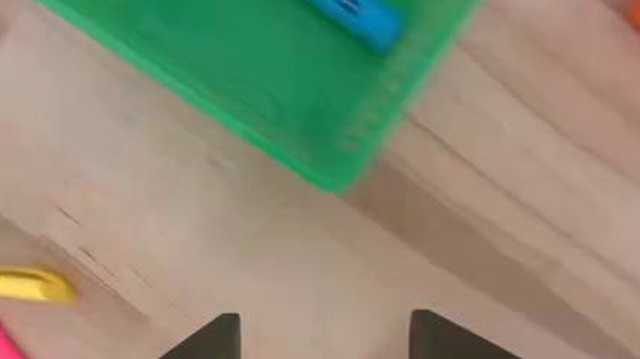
Input: Looking down from my wrist, is the yellow marker at (14, 282) off to my left? Yes or no?
Output: Yes.
Input: Teleop check: in the wrist view, should I jog up or down to line up with the blue marker at (340, 0), and how far? Give it in millimeters.
Output: up: 84
Input: The blue marker at (340, 0) left of the gripper? Yes or no?
Output: No.
Input: In the direction the gripper is pointing, how far off is the yellow marker at (14, 282)? Give it in millimeters. Number only.
Output: 125
